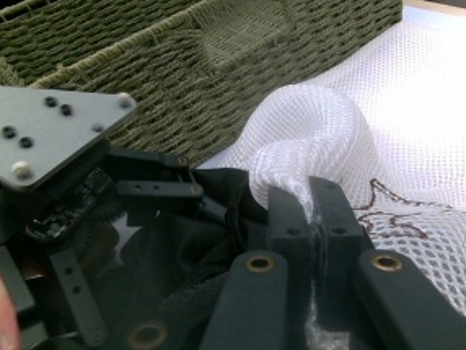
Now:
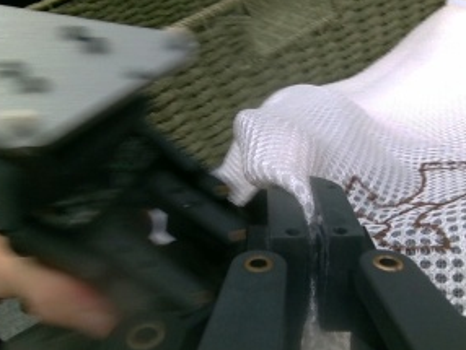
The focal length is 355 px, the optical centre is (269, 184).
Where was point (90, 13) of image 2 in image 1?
[48, 24]
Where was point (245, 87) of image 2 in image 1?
[200, 99]
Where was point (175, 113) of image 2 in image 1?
[129, 128]
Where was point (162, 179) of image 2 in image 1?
moved
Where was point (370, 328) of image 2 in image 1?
on the gripper
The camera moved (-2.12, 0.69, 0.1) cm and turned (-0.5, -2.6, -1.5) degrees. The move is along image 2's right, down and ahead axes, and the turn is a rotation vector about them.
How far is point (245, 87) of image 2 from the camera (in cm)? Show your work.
In image 1: (200, 99)
Lens distortion: small
With the camera's turn undone = (200, 99) rotated by (0.5, 2.6, 1.5) degrees = (219, 95)
Disparity in x = 219 − 245 = -26 px
Pixels from centre = 219 − 269 = -50 px
Depth = (focal length × move right − pixels from centre × move ahead) / disparity = (355 × (-2.12) − (-50) × 0.1) / (-26) = (-752.6 − (-5)) / (-26) = -747.6 / (-26) = 28.8 cm
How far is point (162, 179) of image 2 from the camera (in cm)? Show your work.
In image 1: it moved, so can't triangulate
Depth by eye ≈ 15.4 cm
